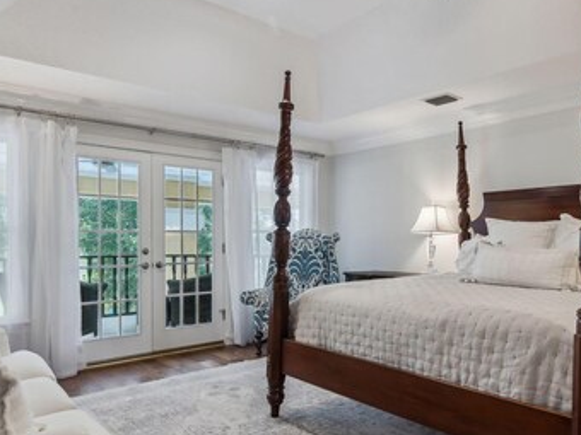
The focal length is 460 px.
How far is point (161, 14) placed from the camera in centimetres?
390

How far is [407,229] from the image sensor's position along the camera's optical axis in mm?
4938

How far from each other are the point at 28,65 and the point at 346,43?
98.6 inches

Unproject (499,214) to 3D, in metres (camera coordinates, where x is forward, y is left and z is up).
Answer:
(3.89, -1.89, 0.03)

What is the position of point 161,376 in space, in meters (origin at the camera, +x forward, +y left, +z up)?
(3.96, 1.06, -1.36)

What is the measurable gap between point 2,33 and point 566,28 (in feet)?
11.9

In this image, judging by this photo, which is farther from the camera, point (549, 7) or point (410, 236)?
point (410, 236)

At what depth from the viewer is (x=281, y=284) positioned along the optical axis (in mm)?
2957

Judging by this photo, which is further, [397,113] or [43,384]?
[397,113]

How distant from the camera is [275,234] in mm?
3029

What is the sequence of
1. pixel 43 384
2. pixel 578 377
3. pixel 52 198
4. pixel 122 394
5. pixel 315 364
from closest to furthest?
pixel 578 377 → pixel 43 384 → pixel 315 364 → pixel 122 394 → pixel 52 198

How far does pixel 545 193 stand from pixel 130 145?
12.5 feet

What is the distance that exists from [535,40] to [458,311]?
204cm

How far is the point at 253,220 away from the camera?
5.24 m

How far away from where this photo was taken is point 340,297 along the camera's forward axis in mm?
2651

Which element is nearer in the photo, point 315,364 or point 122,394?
point 315,364

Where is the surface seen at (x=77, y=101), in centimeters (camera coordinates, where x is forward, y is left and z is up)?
(437, 179, 98)

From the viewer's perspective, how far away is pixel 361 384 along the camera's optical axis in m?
2.34

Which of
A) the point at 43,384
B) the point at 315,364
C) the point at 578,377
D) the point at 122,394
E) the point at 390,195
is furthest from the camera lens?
the point at 390,195

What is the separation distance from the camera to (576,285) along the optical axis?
2500 mm

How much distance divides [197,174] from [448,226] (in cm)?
267

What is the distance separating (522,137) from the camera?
153 inches

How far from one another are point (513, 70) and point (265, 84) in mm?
2225
